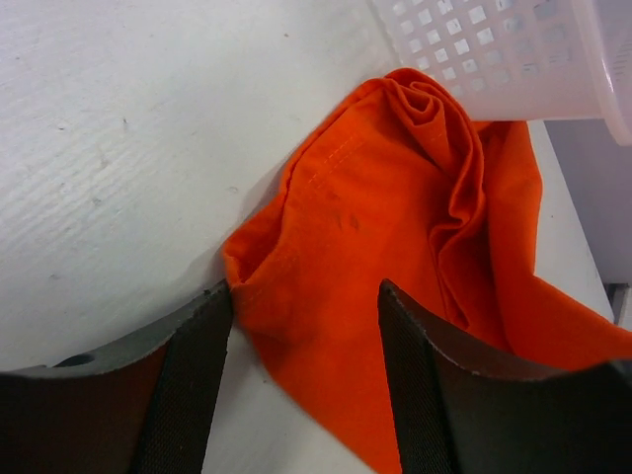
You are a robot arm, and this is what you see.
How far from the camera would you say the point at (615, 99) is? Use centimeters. Roughly 15.1 cm
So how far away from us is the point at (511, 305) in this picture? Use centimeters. Roughly 22.5 cm
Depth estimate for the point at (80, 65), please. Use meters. Roughly 0.121 m
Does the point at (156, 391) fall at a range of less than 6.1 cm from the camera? No
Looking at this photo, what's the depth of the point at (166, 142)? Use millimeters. Roughly 137 mm
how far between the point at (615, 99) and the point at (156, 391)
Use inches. Roughly 7.4 in
